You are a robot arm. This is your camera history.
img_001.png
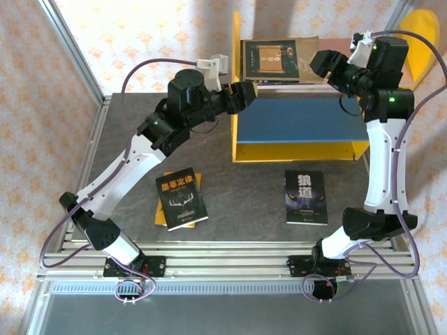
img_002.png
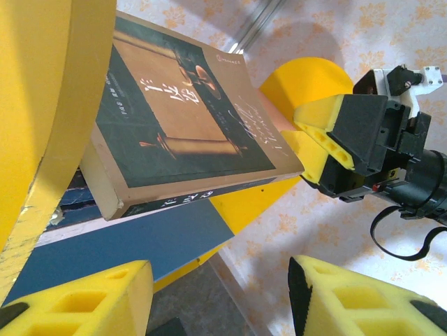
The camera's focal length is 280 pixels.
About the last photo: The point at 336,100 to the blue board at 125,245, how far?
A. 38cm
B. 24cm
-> A
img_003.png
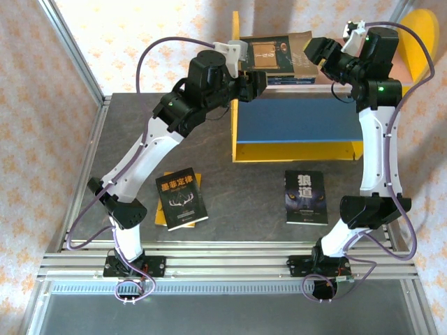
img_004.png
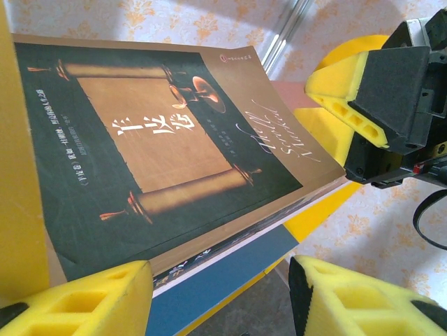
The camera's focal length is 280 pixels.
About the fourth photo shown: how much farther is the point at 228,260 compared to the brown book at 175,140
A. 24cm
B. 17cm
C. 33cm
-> C
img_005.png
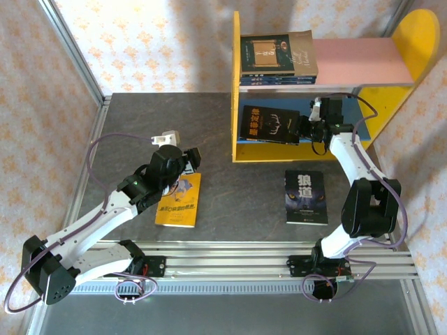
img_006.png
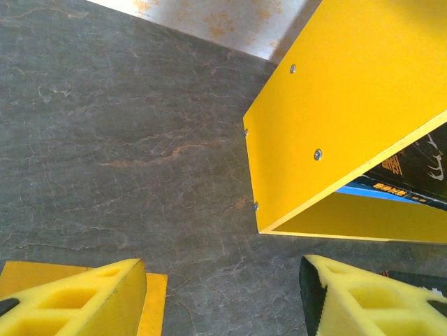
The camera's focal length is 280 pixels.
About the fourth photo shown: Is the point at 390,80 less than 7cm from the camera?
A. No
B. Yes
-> A
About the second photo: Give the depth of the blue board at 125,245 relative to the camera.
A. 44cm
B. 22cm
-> A
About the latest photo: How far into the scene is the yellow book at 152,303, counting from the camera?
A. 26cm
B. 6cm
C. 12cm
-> A
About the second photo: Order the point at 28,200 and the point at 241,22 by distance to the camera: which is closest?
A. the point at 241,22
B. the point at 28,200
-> B
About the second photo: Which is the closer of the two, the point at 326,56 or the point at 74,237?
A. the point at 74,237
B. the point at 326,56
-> A
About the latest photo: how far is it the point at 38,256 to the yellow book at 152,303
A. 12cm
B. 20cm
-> A
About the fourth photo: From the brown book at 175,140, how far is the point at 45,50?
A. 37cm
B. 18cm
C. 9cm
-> C
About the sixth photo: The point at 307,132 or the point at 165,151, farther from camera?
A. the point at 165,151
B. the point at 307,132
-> A
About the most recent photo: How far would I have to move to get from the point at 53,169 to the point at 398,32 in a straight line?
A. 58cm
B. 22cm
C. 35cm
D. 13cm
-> C
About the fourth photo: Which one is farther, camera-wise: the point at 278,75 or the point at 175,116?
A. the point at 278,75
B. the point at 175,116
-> A
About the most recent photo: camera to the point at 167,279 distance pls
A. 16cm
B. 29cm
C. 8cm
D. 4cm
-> B
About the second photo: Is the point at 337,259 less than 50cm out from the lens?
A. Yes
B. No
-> B
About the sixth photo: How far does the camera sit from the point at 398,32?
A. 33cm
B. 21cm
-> B
